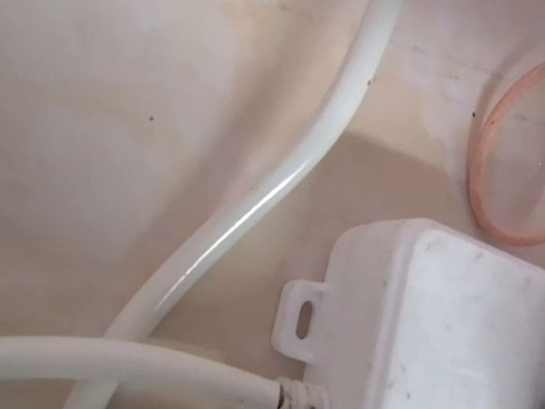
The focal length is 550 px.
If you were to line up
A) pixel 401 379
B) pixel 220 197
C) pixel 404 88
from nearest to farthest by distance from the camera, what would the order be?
1. pixel 401 379
2. pixel 220 197
3. pixel 404 88

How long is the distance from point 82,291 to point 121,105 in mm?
33

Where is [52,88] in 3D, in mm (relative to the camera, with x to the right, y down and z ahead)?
(-37, -18, 105)

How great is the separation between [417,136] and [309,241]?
40 mm

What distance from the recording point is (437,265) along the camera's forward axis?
98 millimetres

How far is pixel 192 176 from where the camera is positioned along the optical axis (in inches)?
4.44

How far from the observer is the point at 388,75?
0.443ft

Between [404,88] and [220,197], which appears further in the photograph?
[404,88]

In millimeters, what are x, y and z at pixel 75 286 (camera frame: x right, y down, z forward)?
(-34, 14, 102)

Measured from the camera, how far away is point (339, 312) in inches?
4.18

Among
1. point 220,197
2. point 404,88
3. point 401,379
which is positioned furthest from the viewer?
point 404,88

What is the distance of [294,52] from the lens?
0.125 meters

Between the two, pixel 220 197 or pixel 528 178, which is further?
pixel 528 178

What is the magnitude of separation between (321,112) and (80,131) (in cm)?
4.4

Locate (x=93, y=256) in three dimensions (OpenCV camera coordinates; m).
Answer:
(-0.031, 0.009, 0.104)

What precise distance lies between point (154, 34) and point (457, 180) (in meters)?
0.080

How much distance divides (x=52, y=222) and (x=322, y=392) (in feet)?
0.183

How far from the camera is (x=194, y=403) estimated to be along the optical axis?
0.353 ft

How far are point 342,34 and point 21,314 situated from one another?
0.283 ft

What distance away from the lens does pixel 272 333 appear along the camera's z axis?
0.113 metres

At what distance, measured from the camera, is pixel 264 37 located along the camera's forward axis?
0.402 feet

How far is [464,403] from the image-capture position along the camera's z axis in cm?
9.7

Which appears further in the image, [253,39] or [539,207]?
[539,207]
